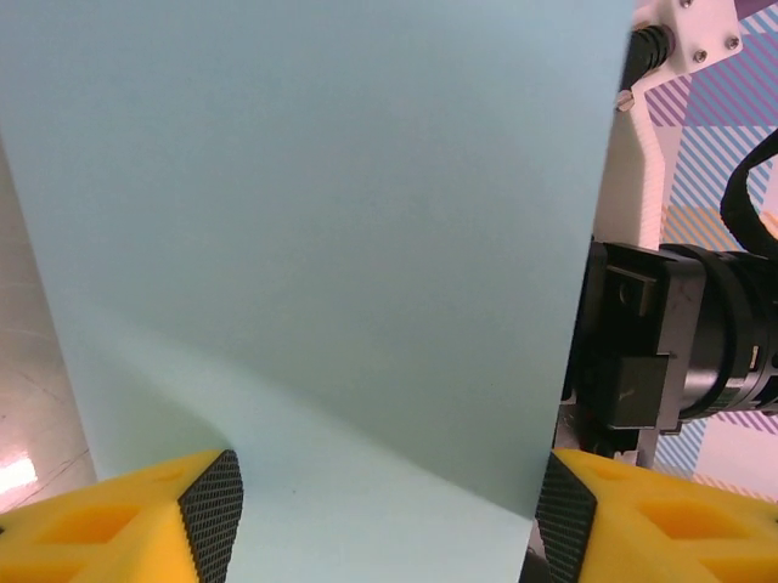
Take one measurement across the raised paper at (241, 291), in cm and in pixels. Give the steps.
True span ~ 9.0 cm
Opposite edges: (45, 291), (579, 291)
Span in pixels = 579 - 45 = 534 px
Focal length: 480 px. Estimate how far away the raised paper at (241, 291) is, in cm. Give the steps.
Depth = focal length * true span / span in pixels = 480 * 9.0 / 534 = 8.1 cm
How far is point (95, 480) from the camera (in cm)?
11.9
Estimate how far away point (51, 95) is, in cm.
7.0
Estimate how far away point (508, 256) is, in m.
0.074
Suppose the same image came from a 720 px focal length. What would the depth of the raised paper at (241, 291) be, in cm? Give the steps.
Depth = focal length * true span / span in pixels = 720 * 9.0 / 534 = 12.1 cm
